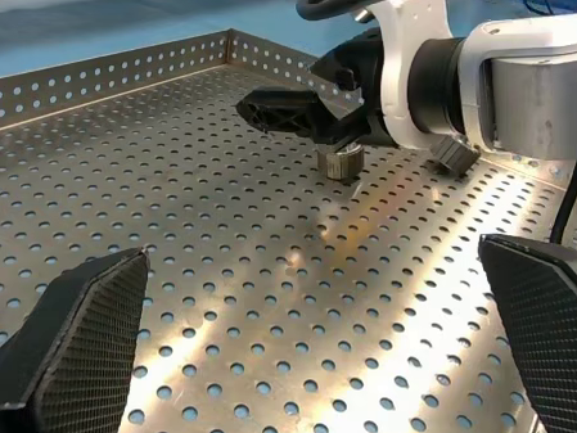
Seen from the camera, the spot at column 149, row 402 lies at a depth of 201 millimeters.
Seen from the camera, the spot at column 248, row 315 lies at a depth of 249 millimeters.
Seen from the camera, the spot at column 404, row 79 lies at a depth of 249 millimeters.
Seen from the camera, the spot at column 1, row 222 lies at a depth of 278 millimeters.
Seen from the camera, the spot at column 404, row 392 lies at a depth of 223 millimeters.
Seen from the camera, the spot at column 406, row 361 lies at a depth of 237 millimeters.
